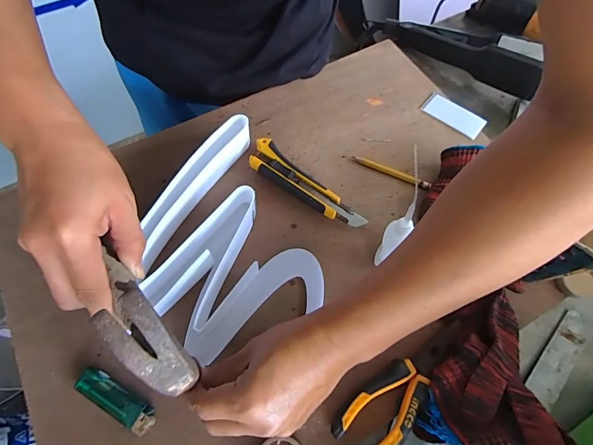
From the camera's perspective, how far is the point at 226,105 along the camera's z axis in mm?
481

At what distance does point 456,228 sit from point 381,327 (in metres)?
0.090

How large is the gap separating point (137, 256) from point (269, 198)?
182 millimetres

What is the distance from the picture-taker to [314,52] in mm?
503

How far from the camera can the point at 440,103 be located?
49.5 cm

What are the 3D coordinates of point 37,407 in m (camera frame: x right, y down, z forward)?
(-0.237, 0.169, 0.308)

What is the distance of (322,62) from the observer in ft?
1.703

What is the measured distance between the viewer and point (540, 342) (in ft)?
1.267

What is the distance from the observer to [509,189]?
220mm

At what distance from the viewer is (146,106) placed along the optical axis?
60.0 cm

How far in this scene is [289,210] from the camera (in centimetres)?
41.9

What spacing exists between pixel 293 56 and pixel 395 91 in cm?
15.3

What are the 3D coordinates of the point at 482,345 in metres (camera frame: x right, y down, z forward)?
(0.168, 0.112, 0.324)

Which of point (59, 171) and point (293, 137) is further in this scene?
point (293, 137)

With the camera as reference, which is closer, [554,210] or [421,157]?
[554,210]

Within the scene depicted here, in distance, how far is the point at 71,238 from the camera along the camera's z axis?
0.752 ft

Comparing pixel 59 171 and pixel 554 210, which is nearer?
pixel 554 210

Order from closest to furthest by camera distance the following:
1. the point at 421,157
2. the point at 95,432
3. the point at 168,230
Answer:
the point at 95,432
the point at 168,230
the point at 421,157

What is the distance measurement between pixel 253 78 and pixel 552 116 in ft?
1.168

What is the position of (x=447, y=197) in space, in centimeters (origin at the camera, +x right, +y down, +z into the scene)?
(11.2, -1.9, 26.6)

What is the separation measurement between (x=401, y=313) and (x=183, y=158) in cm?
32.5

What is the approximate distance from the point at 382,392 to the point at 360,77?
1.357 feet

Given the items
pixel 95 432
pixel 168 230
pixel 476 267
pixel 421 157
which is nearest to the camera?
pixel 476 267
